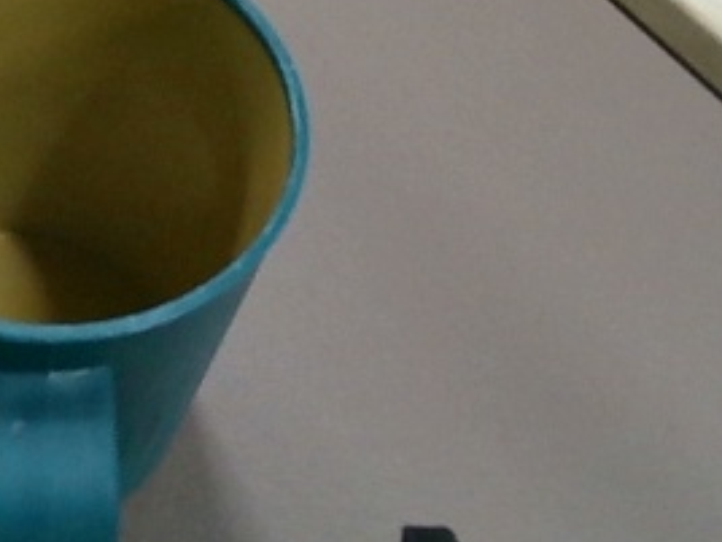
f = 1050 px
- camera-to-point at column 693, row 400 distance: 0.286 m.
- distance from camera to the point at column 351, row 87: 0.308 m.
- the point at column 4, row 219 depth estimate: 0.240 m.
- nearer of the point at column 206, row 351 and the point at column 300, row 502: The point at column 206, row 351.
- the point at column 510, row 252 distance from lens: 0.293 m.
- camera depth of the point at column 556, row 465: 0.262 m.
